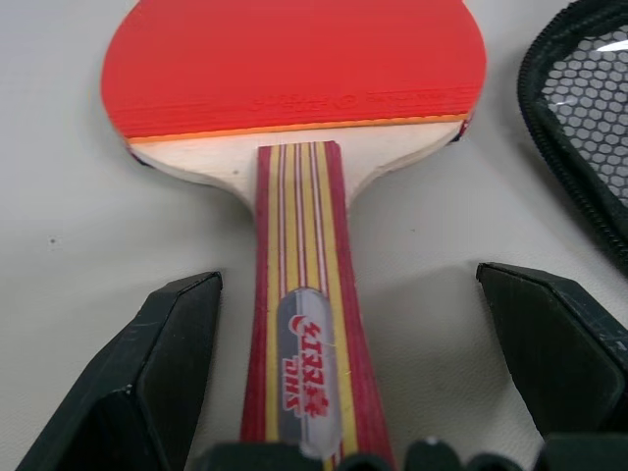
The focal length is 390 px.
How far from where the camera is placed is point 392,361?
0.094 meters

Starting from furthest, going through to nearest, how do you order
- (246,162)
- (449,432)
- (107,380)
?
(246,162) > (449,432) > (107,380)

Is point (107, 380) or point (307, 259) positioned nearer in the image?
point (107, 380)

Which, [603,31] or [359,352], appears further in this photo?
[603,31]

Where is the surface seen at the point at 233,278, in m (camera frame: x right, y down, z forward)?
(-0.022, 0.011, 0.108)

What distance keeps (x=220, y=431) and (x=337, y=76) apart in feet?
0.349

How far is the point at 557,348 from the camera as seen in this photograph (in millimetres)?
70

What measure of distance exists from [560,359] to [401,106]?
8.1 cm

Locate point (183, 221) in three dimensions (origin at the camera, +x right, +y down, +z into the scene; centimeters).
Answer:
(-3.9, -0.5, 11.7)

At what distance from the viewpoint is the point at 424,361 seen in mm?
94

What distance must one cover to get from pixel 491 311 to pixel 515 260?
18 millimetres

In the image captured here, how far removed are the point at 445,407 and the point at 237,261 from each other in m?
0.065

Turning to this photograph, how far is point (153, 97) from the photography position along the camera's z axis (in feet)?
0.403

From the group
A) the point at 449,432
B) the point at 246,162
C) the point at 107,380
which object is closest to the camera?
the point at 107,380

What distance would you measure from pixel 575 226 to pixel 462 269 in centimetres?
3.7

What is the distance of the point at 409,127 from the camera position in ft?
0.380

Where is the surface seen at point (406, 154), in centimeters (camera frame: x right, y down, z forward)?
(2.7, -2.4, 11.2)

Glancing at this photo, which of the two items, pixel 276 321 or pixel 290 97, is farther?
pixel 290 97

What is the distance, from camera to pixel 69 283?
0.346 ft

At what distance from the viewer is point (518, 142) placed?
0.421ft

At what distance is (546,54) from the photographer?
12.2cm

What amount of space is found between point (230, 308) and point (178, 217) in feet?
0.113

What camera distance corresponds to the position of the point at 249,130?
11.7cm
